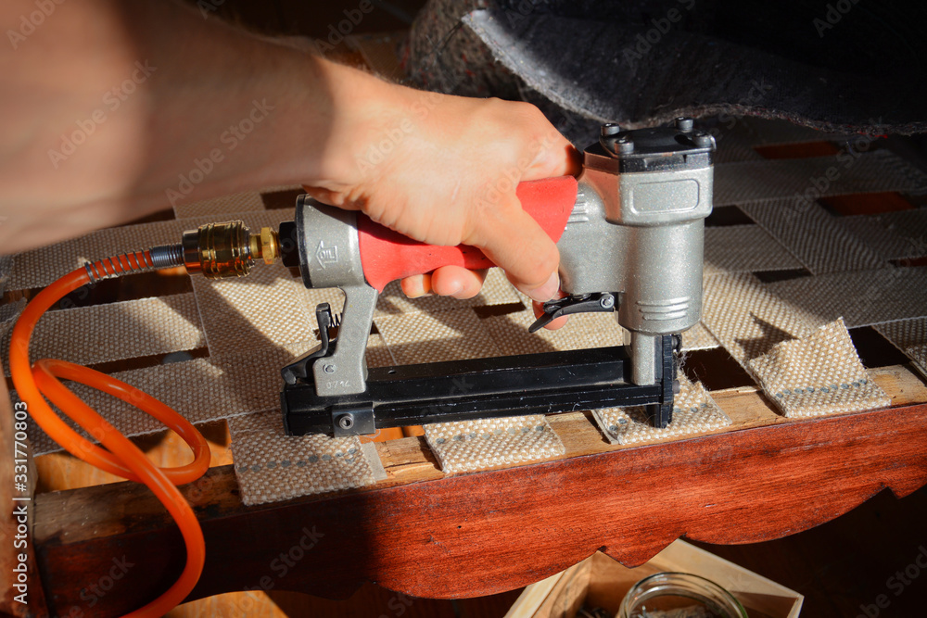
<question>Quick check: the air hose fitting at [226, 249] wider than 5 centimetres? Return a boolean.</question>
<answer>False</answer>
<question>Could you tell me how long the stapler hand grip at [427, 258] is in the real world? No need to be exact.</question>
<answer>11 centimetres</answer>
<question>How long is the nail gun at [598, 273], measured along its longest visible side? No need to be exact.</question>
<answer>23 centimetres</answer>
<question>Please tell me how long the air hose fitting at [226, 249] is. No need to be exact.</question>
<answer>6 centimetres</answer>
